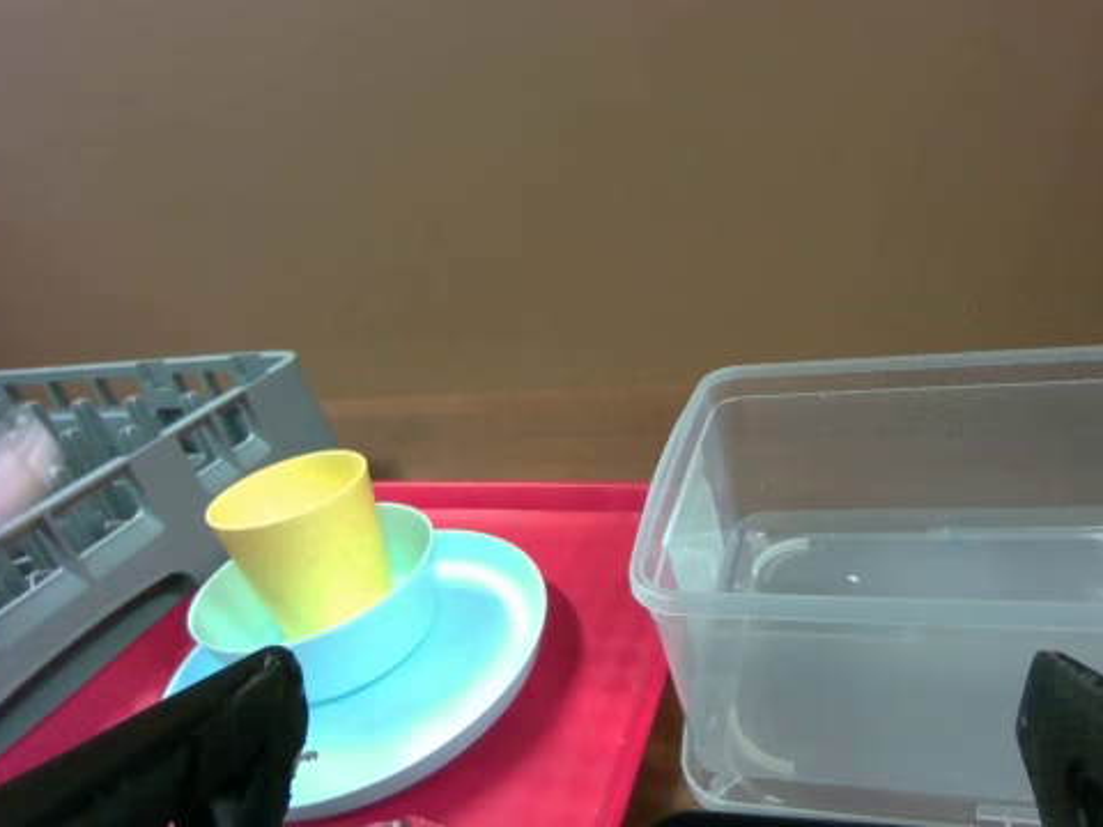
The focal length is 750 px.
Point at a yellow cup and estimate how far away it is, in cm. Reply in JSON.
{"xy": [292, 518], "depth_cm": 33.2}
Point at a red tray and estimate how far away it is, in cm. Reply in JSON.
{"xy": [548, 770], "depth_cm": 30.0}
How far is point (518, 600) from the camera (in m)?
0.377
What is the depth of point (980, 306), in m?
0.557
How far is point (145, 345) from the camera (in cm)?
75.7
